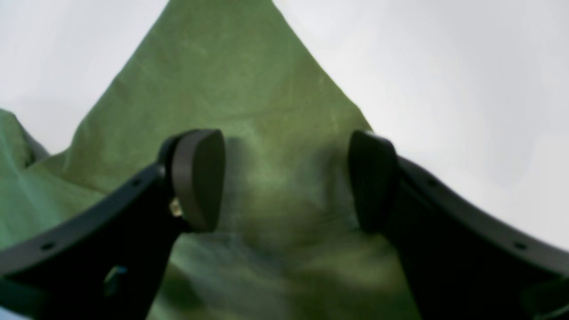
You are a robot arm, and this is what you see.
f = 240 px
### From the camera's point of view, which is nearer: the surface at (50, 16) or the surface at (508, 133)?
The surface at (508, 133) sits closer.

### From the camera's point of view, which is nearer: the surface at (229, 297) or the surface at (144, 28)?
The surface at (229, 297) sits closer.

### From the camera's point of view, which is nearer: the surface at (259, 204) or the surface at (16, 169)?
The surface at (259, 204) sits closer.

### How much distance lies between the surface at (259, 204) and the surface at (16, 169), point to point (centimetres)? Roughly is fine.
Somewhere around 18 cm.

